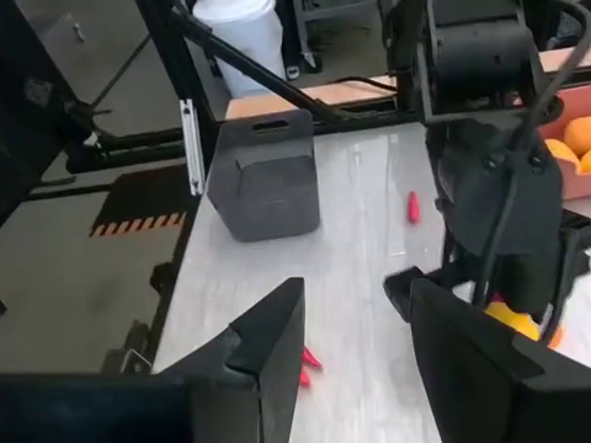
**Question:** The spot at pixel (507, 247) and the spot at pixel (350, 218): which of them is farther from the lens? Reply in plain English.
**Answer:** Between the spot at pixel (350, 218) and the spot at pixel (507, 247), the one that lies farther from the camera is the spot at pixel (350, 218).

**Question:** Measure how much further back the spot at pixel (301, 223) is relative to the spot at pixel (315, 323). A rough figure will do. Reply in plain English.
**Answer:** Along the optical axis, the spot at pixel (301, 223) is offset behind the spot at pixel (315, 323) by 8 cm.

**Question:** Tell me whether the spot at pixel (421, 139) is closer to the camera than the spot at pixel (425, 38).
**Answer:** no

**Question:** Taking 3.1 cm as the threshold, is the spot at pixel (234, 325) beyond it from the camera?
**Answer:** yes

